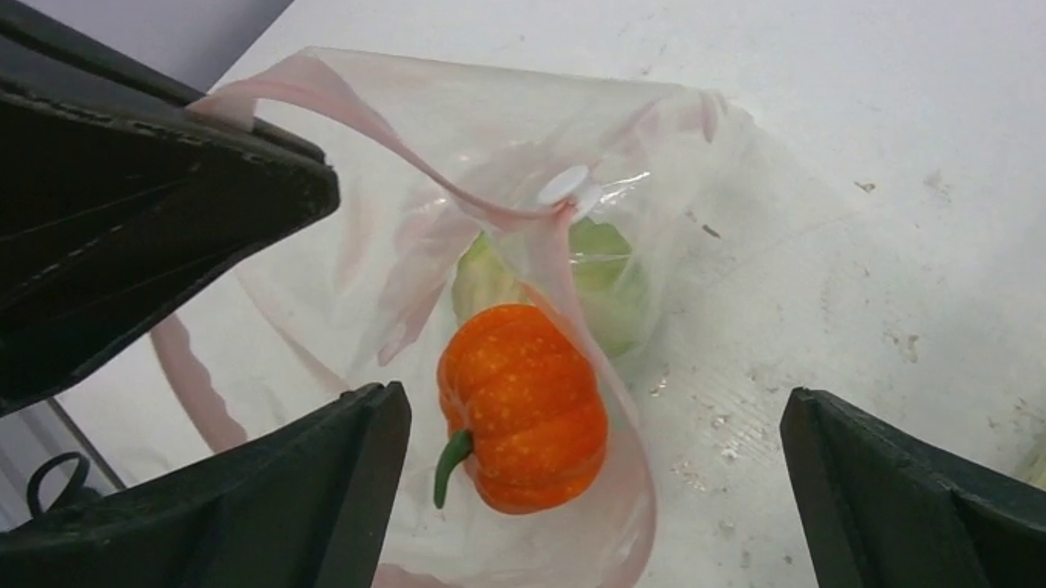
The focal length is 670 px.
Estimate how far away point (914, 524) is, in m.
0.09
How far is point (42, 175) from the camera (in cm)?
10.8
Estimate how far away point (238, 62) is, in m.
0.51
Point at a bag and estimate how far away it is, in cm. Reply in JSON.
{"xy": [523, 237], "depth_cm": 17.8}
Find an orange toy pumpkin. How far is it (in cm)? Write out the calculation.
Location: (523, 409)
Endpoints: (519, 513), (525, 306)
Apparent size = sqrt((525 - 519)^2 + (513 - 306)^2) = 207 px
Physical size: about 8.0 cm
Distance from the camera = focal length * physical size / apparent size = 670 * 8.0 / 207 = 25.9 cm
